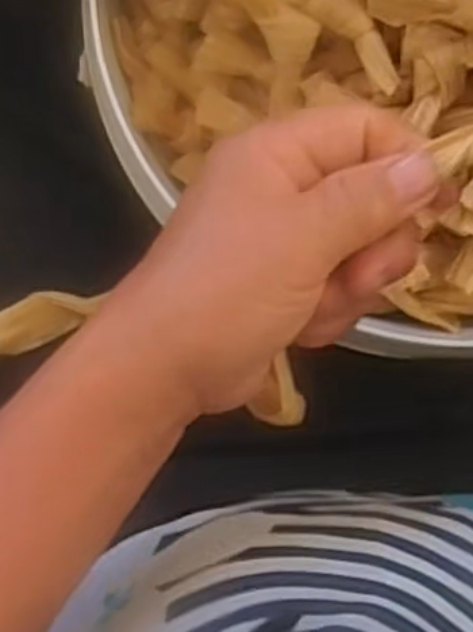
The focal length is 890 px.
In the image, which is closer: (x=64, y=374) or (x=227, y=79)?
(x=64, y=374)

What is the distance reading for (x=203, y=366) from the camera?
26.8 cm

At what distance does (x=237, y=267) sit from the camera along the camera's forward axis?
0.262 m

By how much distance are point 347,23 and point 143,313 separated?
16.5 cm

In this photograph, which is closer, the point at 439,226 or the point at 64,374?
the point at 64,374

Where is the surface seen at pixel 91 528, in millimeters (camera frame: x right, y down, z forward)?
(-46, 66, 288)

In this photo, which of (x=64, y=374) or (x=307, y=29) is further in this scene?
(x=307, y=29)

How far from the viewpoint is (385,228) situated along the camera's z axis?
274 millimetres

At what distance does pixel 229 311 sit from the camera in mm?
262

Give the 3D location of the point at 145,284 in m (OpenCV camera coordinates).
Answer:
(-0.027, -0.009, 0.268)

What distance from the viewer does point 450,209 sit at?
0.369 metres

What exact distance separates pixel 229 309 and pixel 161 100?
0.173 m

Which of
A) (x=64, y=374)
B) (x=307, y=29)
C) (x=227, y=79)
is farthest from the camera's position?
(x=227, y=79)

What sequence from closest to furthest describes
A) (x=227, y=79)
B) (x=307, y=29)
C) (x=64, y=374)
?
(x=64, y=374), (x=307, y=29), (x=227, y=79)

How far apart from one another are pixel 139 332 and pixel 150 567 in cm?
11.3

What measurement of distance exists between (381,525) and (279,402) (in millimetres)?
51

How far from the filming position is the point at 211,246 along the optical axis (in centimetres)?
26.3

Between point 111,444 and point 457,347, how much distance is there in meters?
0.170

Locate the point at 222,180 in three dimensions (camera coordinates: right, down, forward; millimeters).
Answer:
(-4, -42, 274)

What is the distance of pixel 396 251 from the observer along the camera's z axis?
0.285m

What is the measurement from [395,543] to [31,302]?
198 millimetres

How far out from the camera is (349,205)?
266 millimetres

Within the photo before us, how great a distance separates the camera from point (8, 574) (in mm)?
278
